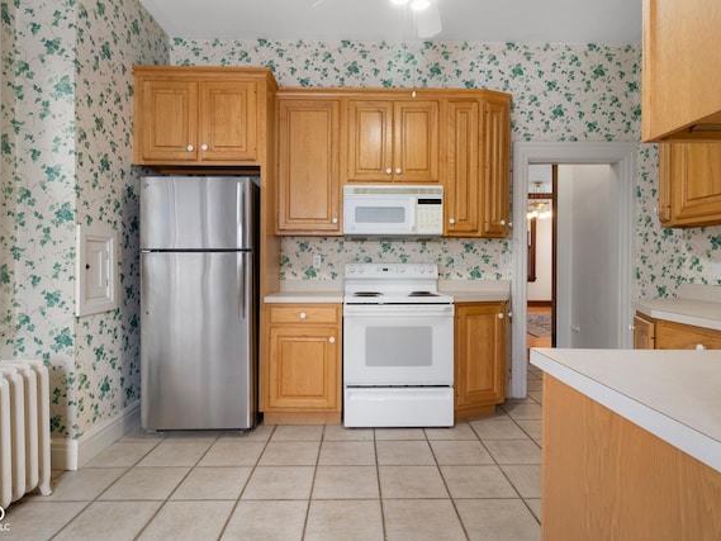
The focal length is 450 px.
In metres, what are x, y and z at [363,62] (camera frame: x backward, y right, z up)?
(-3.58, 0.02, 1.66)

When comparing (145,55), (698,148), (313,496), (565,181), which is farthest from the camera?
(565,181)

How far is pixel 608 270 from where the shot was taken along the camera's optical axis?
3811mm

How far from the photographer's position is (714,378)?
2.88 feet

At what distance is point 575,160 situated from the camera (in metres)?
3.61

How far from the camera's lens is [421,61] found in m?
3.58

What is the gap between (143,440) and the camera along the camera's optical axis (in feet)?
9.08

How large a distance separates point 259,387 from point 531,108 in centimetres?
298

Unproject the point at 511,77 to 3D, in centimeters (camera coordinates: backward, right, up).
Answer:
(-361, 121, 154)

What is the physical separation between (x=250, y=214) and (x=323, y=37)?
1.68 m

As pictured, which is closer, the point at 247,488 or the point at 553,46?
the point at 247,488

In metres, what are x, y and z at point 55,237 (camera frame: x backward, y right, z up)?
(-2.33, -1.59, 0.17)

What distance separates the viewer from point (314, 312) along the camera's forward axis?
3.00 meters

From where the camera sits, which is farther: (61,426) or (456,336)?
(456,336)

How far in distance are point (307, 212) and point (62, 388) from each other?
5.99ft

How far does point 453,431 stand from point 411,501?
0.94m

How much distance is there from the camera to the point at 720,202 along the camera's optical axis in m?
2.32

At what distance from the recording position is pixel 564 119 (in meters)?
3.61

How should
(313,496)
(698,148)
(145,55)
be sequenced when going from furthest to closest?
(145,55)
(698,148)
(313,496)

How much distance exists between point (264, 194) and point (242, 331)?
923mm

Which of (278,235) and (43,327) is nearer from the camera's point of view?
(43,327)

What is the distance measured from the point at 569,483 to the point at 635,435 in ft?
0.99

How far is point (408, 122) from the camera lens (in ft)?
10.7
